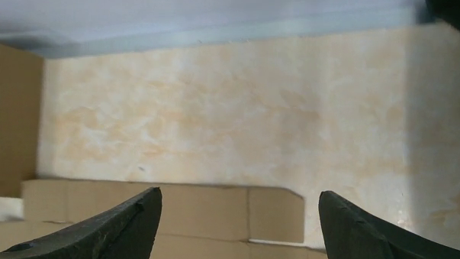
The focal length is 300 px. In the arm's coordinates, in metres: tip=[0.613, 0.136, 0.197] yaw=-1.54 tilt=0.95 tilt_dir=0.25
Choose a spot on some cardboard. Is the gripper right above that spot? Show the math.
Cardboard: pixel (20, 68)
Going straight down, the gripper lands at: (286, 185)
Offset right in the image ≈ -0.332 m
Offset up in the image ≈ 0.143 m
Image right, in the arm's axes = (cos(yaw), sin(yaw)) = (cos(-1.54), sin(-1.54)) = (0.031, -1.000)
Image up, in the arm's axes = (-sin(yaw), cos(yaw)) = (1.000, 0.031)
Move = offset right × image right + offset up × image up = -0.332 × (0.031, -1.000) + 0.143 × (1.000, 0.031) = (0.133, 0.336) m
Target = tip + move = (0.613, 0.136) + (0.133, 0.336) = (0.746, 0.472) m
Distance to move = √(0.133² + 0.336²) = 0.361 m
Lined up (within 0.02 m)? 0.361 ≥ 0.02, so no
